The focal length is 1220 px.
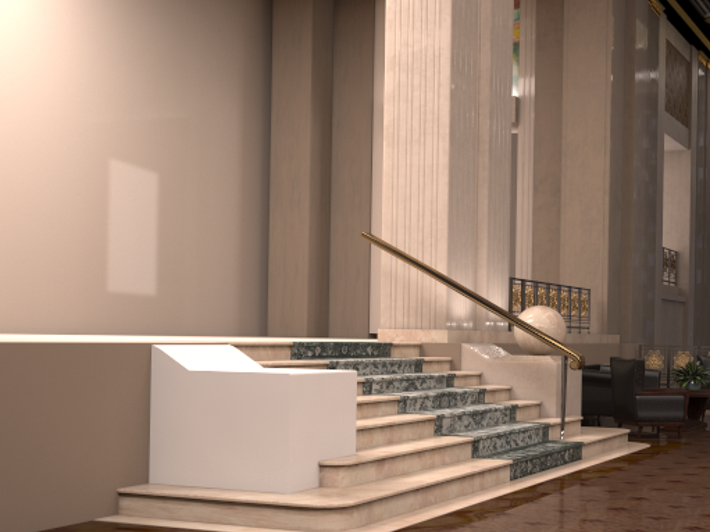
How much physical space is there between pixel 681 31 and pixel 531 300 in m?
8.61

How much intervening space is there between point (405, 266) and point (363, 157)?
7725 mm

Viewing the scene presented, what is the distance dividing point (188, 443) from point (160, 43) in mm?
11063

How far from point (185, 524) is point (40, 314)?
8.94 m

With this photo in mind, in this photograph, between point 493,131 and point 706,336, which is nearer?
point 493,131

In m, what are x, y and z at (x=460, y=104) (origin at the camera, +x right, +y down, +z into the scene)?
(1.04, -1.57, 11.99)

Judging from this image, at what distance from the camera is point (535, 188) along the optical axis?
59.3ft

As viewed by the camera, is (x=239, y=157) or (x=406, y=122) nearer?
(x=406, y=122)

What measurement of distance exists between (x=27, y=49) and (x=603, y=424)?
26.7ft

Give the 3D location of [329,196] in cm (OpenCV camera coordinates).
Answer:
(-38, -109, 1961)

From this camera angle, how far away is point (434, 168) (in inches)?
464

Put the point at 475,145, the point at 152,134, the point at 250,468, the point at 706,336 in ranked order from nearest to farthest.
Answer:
1. the point at 250,468
2. the point at 475,145
3. the point at 152,134
4. the point at 706,336

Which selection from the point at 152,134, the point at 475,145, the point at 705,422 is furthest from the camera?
the point at 152,134

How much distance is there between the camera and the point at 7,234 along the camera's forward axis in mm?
14552

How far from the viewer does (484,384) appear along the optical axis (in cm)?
1141

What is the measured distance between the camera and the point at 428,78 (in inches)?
467

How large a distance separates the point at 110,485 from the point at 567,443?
4.47 m

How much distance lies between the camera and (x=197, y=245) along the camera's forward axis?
17951mm

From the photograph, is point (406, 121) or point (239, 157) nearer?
point (406, 121)

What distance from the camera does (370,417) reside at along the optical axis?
8636 mm

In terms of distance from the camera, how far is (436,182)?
11.8 m

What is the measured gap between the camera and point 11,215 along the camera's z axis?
48.0 feet

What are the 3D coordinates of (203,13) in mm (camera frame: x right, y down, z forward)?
(-2167, -3644, 18168)
